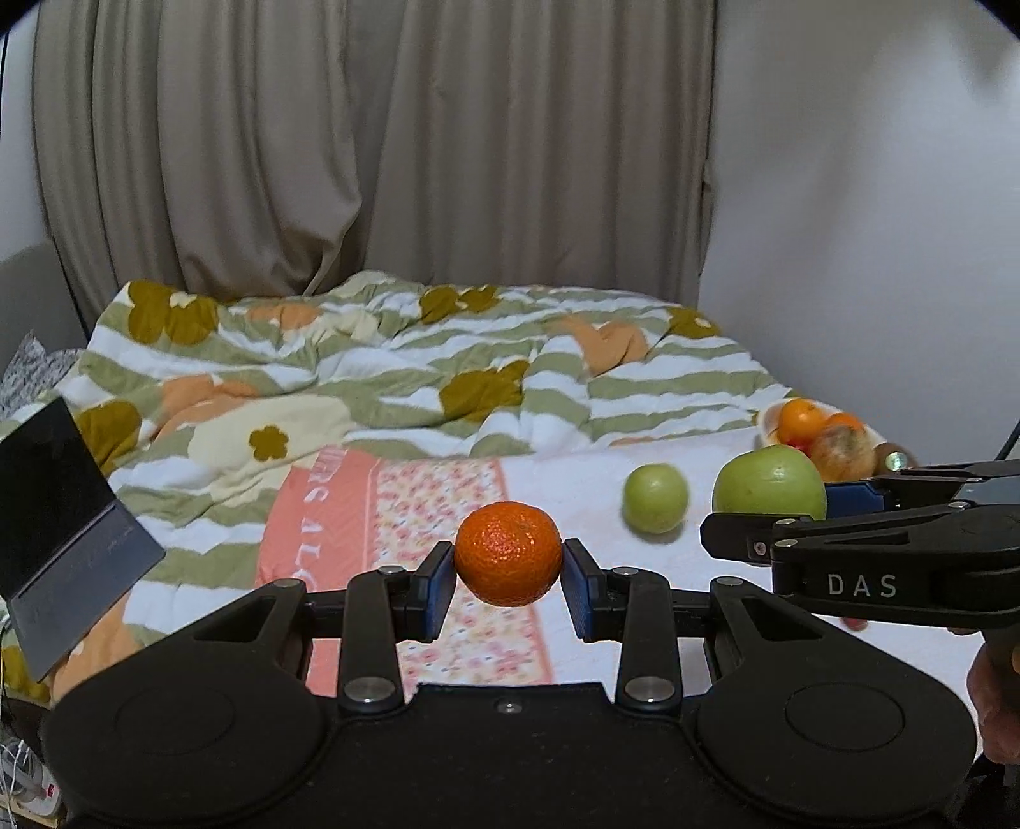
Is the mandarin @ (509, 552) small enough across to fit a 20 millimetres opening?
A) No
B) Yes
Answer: A
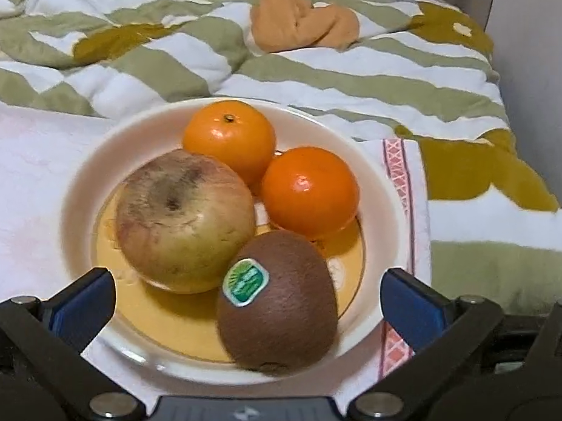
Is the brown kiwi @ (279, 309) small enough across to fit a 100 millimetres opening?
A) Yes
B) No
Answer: A
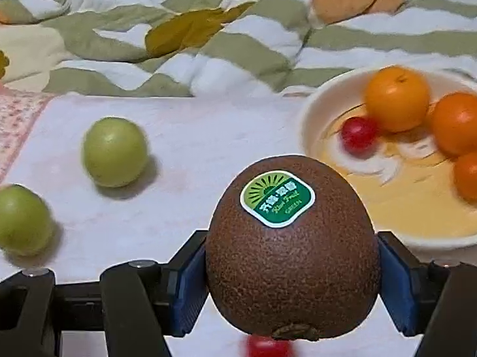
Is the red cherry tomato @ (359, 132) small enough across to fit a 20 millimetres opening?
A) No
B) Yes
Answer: A
